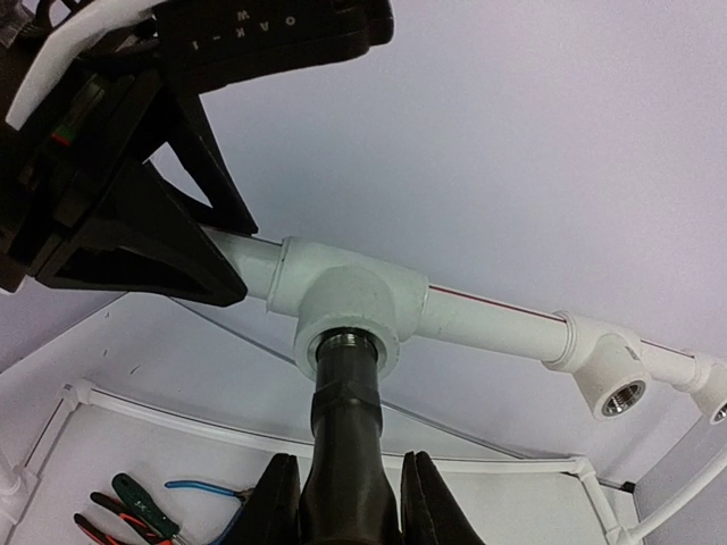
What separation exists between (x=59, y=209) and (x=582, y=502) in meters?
0.80

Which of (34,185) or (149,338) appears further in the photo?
(149,338)

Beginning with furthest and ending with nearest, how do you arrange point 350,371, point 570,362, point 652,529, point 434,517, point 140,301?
point 140,301, point 652,529, point 570,362, point 350,371, point 434,517

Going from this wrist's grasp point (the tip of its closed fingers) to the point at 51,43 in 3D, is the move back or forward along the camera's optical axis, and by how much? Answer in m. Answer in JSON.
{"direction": "back", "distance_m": 0.039}

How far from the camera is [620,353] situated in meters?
0.17

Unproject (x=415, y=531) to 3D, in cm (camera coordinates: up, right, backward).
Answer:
(-5.2, 1.2, -6.6)

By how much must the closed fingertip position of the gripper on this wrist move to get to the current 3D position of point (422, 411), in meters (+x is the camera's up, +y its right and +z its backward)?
(-0.197, 0.120, -0.574)

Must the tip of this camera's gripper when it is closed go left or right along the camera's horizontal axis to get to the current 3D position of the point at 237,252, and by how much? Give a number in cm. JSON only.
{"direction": "left", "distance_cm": 4.6}

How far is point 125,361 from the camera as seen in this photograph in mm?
541

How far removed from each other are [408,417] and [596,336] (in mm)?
511

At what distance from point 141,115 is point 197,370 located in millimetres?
568

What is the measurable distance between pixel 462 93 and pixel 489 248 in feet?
0.71

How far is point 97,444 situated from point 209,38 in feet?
1.74

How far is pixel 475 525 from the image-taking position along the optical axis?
47.5cm

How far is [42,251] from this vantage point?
8.5cm

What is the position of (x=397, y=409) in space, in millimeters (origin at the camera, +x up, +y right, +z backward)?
(-242, 74, -663)

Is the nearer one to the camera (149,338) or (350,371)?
(350,371)

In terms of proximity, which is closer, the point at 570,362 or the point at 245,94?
the point at 570,362

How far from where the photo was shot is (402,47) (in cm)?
46.4

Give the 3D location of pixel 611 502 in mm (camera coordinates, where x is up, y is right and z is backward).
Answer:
(-446, 498, -555)

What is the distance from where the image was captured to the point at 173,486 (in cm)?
39.6

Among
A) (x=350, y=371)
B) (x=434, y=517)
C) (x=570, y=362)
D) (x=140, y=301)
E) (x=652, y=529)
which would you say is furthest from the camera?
(x=140, y=301)

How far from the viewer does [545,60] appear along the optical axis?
0.42 metres

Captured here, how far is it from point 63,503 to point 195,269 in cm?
43.5

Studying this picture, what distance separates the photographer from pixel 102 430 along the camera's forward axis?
16.56 inches

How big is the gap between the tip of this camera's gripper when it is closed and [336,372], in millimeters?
31

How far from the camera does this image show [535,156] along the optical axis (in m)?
0.47
